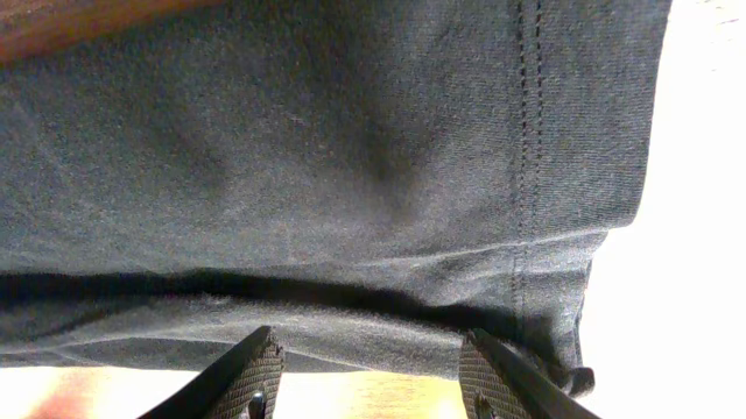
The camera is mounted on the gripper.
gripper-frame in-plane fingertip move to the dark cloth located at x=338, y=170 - 0.009 m left; 0.037 m up
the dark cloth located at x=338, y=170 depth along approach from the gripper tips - 0.030 m
